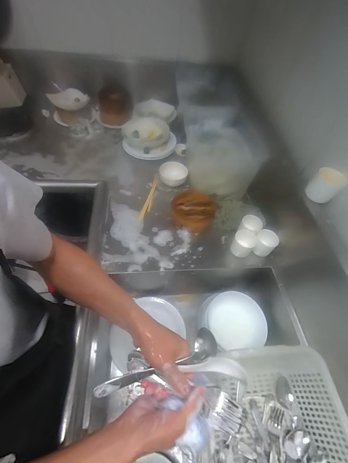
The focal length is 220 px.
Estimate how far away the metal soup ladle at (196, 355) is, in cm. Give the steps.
Edges: (96, 398), (212, 333)
Real span ≈ 22.2 cm
Apparent span = √((212 - 96)² + (398 - 333)²) = 133 px
Distance = focal length · real span / apparent span = 220 · 22.2 / 133 = 36.7 cm
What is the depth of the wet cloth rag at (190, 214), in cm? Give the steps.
Edges: (170, 211), (215, 211)
Real span ≈ 15.7 cm
Apparent span = 215 - 170 = 45 px
Distance = focal length · real span / apparent span = 220 · 15.7 / 45 = 76.8 cm
